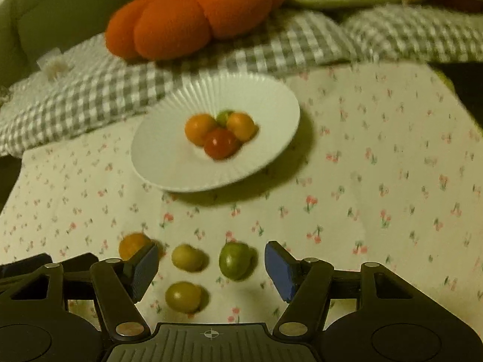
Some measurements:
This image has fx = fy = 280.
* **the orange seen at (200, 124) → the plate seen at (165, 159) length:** 6 cm.
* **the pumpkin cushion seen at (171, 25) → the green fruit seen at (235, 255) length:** 35 cm.
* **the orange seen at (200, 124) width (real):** 4 cm.
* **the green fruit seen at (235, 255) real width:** 3 cm.
